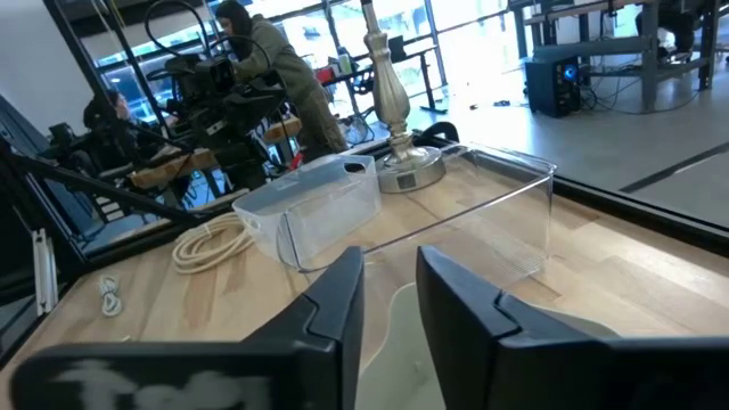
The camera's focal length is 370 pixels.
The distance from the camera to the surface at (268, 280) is 0.5 m.
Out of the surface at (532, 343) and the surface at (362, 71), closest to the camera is the surface at (532, 343).
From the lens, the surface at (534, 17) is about 3.5 m away.
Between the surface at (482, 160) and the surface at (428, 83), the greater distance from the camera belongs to the surface at (428, 83).
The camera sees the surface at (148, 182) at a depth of 1.6 m.
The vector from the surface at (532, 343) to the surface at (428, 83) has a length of 4.8 m.
